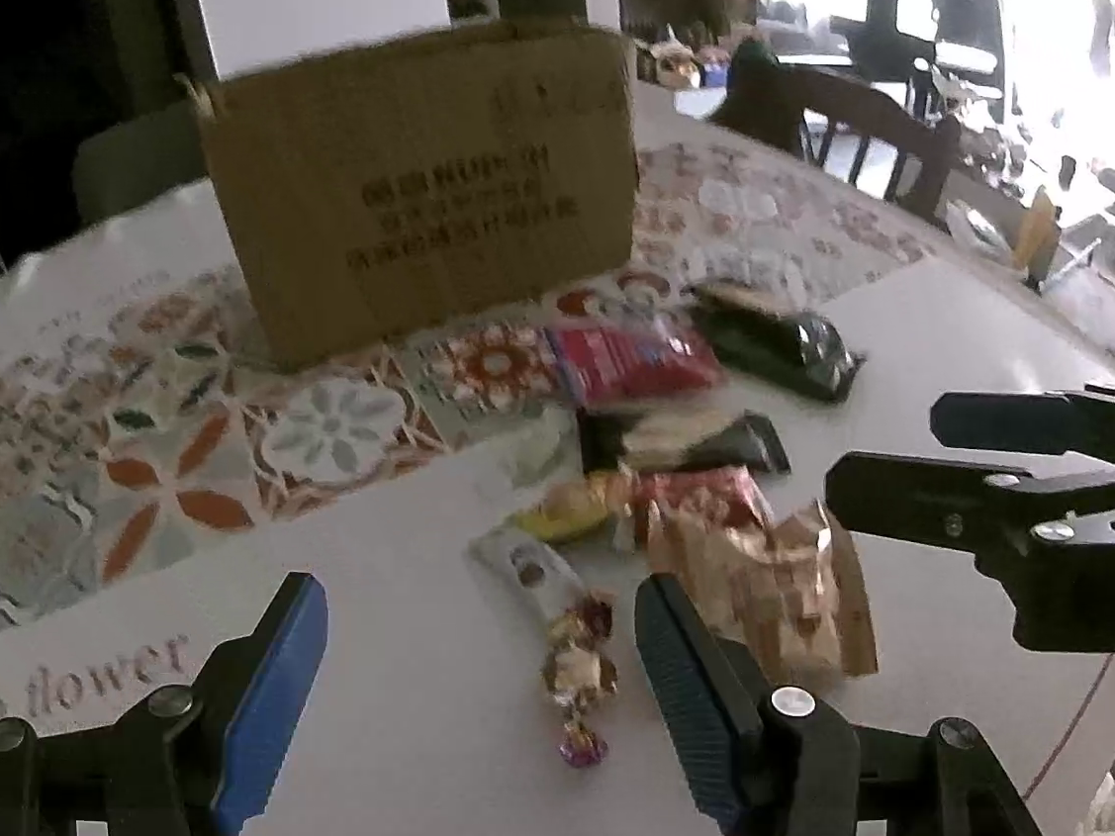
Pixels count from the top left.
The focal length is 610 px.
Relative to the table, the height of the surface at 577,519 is 0.7 inches.
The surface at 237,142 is 5.3 inches above the table.
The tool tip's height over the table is 3.1 inches.
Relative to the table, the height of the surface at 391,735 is 0.0 inches.
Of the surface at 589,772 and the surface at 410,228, the surface at 410,228 is higher.
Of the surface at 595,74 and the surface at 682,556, the surface at 682,556 is lower.
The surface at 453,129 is 4.4 inches above the table.
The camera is 7.7 inches above the table.
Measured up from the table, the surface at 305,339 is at 0.7 inches.
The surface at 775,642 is 1.0 inches above the table.
